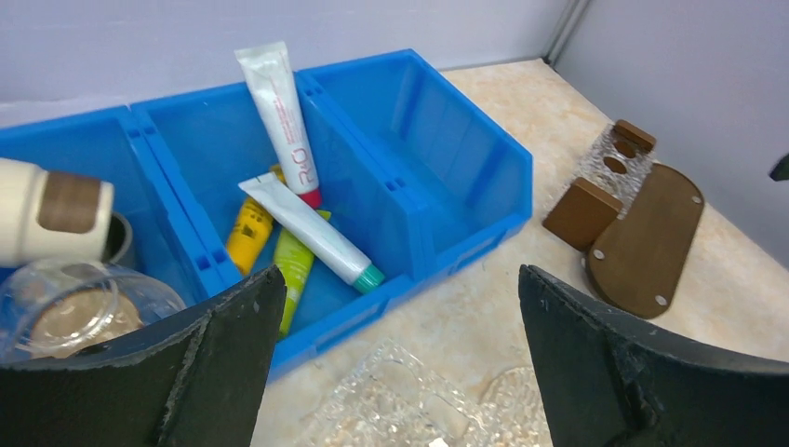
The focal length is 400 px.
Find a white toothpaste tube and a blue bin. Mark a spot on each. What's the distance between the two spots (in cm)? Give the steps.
White toothpaste tube: pixel (264, 60), depth: about 36.6 cm
Blue bin: pixel (91, 144), depth: about 31.5 cm
Gap across the image: about 14.8 cm
Depth gap = 36.6 - 31.5 = 5.1 cm
Distance = sqrt(gap across the image^2 + depth gap^2) = sqrt(14.8^2 + 5.1^2) = 15.7 cm
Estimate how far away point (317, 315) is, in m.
0.364
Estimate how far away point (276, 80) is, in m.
0.374
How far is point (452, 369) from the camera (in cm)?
36.4
